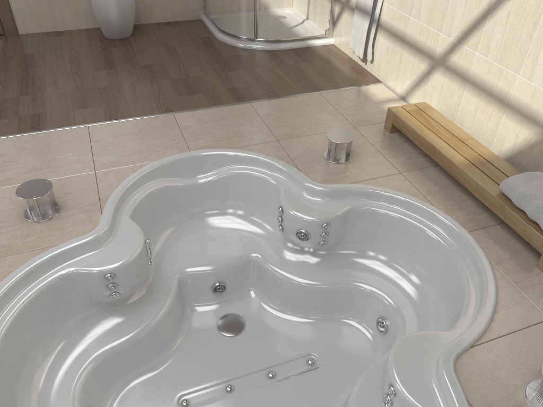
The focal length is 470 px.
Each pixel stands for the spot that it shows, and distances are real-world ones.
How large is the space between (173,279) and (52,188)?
2.35ft

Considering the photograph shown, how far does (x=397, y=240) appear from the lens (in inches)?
93.1

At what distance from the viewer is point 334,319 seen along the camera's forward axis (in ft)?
8.20

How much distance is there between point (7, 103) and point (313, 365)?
7.91 ft

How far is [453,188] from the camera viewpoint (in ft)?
7.83

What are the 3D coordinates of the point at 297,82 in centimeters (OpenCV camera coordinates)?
(18, -85, 331)

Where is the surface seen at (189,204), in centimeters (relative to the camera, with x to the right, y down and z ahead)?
(-46, 1, 263)

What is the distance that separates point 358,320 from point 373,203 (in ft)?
2.09

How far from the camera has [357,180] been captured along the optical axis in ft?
7.90

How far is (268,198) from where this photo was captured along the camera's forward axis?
256cm

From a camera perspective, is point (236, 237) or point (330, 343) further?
point (236, 237)

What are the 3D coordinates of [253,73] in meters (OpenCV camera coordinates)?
(-0.13, -0.94, 3.41)

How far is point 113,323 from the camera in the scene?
2.14 m

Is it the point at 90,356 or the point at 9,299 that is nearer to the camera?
the point at 9,299

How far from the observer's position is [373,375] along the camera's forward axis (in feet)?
6.53

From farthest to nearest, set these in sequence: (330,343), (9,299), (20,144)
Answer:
(20,144)
(330,343)
(9,299)

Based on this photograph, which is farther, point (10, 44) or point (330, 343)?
point (10, 44)

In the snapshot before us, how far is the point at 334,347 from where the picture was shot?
2372mm

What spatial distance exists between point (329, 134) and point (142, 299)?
127 cm

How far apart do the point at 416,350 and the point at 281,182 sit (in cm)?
110

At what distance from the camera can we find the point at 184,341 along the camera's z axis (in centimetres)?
237

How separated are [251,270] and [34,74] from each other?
6.93 ft

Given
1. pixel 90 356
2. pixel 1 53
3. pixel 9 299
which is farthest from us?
pixel 1 53
